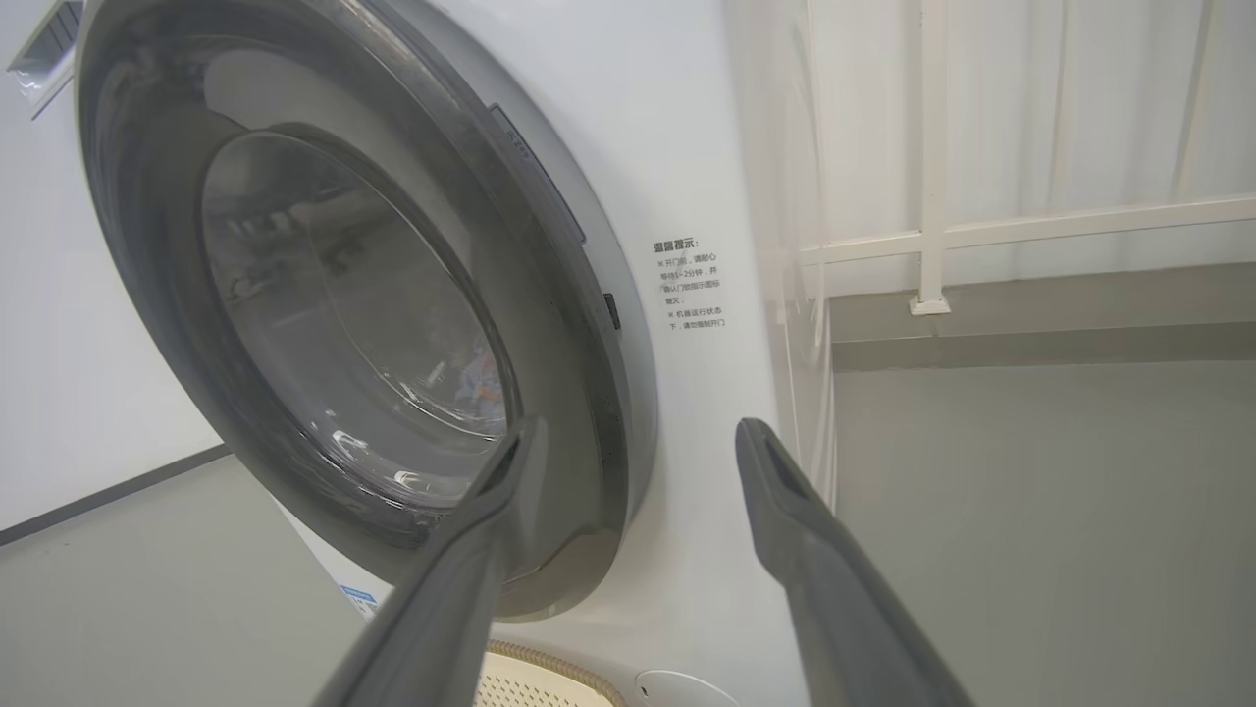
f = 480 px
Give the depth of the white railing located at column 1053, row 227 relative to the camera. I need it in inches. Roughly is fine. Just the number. 35
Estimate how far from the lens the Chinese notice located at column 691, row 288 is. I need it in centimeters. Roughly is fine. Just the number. 24
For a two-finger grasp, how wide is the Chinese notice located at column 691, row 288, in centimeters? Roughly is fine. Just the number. 3
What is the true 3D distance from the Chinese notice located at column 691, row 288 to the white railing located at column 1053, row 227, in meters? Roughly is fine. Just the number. 1.07
